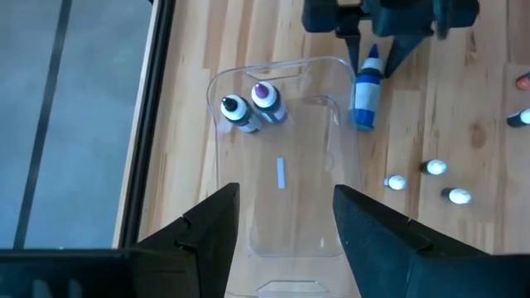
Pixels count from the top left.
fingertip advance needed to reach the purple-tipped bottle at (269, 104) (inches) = 8.8
